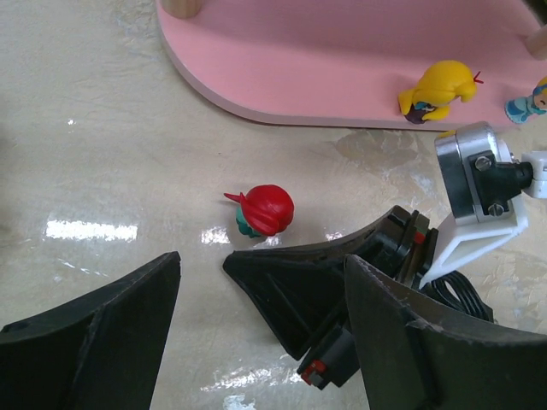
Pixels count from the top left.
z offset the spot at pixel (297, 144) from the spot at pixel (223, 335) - 2 inches
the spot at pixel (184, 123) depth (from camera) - 10 inches
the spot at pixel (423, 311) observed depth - 3 inches
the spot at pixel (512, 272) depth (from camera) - 12 inches
